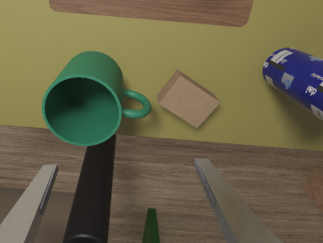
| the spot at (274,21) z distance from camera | 33.3cm. |
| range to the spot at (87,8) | 29.3cm. |
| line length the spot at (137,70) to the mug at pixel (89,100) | 8.2cm. |
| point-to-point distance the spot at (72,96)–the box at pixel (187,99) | 16.1cm. |
